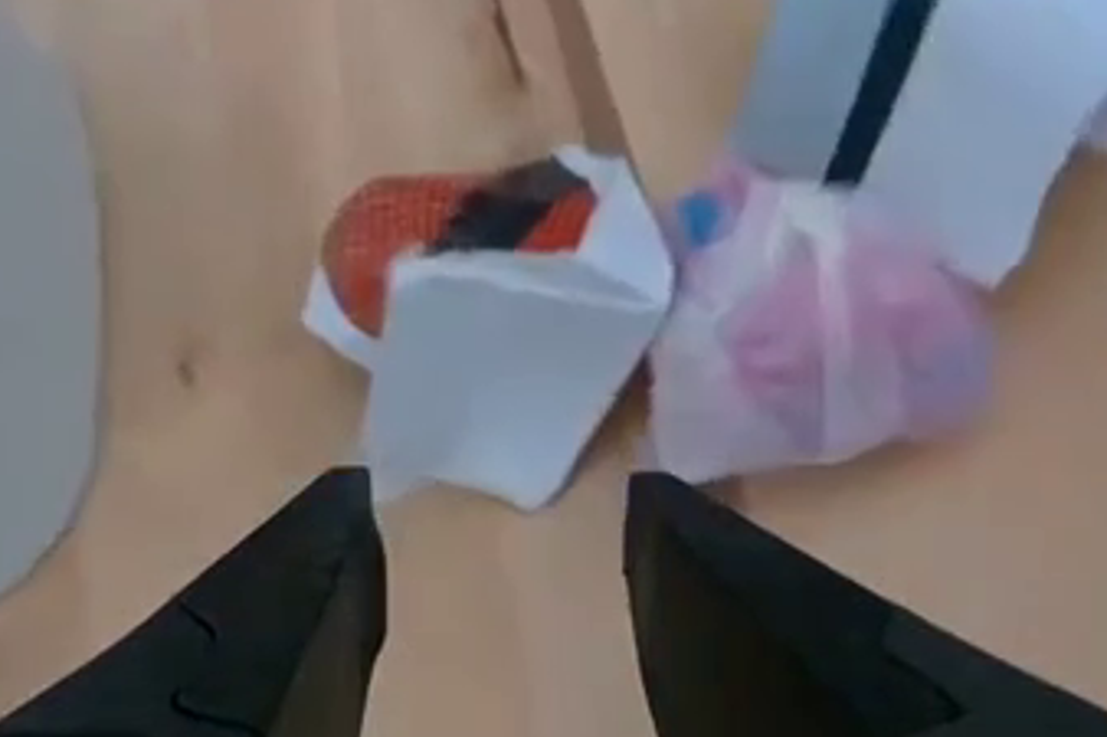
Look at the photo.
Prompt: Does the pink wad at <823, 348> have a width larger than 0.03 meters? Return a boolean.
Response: True

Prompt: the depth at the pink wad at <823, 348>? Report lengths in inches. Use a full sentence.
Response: The estimated depth of the pink wad at <823, 348> from the camera is 6.2 inches.

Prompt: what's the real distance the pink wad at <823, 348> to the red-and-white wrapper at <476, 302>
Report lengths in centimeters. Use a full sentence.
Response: The vector from the pink wad at <823, 348> to the red-and-white wrapper at <476, 302> has a length of 5.3 centimeters.

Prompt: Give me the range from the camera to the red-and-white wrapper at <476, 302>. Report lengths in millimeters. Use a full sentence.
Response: From the lens, the red-and-white wrapper at <476, 302> is about 172 millimeters away.

